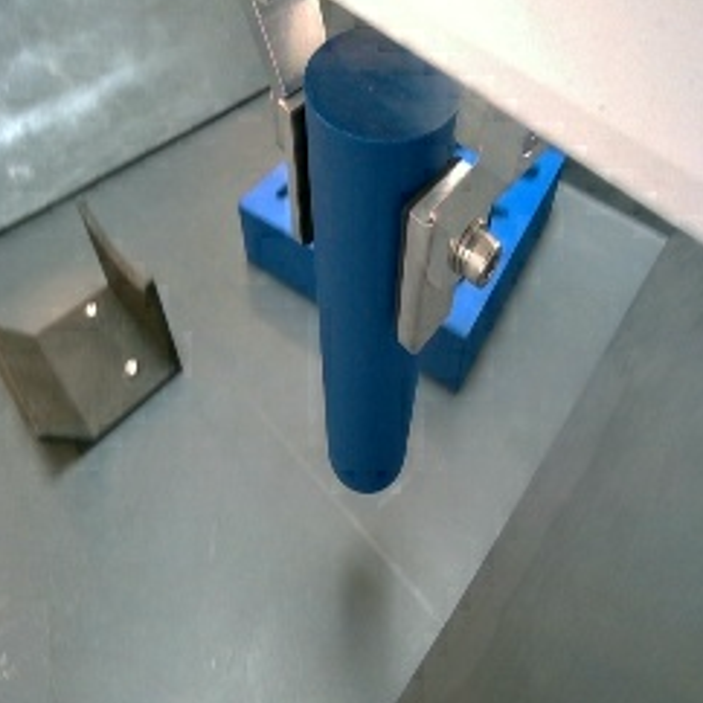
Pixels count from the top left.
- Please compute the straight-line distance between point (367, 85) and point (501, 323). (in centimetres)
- 31.4 centimeters
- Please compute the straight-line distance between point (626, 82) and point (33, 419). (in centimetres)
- 36.1 centimeters
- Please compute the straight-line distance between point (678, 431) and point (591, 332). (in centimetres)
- 14.9 centimeters
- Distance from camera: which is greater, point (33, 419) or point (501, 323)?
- Point (501, 323)
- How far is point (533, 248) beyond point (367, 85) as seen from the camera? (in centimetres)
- 33.8 centimeters
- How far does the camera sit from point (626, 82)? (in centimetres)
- 6.0 centimeters
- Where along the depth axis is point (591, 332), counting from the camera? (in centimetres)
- 39.2 centimeters
